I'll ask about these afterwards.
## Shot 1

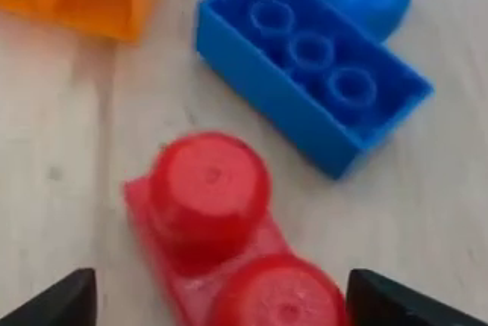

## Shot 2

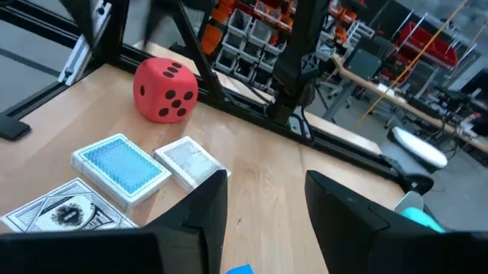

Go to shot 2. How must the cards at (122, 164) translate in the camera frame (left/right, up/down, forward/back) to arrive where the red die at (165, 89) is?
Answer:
right by 2.7cm, up by 10.1cm, forward by 7.4cm
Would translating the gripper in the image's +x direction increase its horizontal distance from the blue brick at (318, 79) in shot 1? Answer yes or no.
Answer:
no
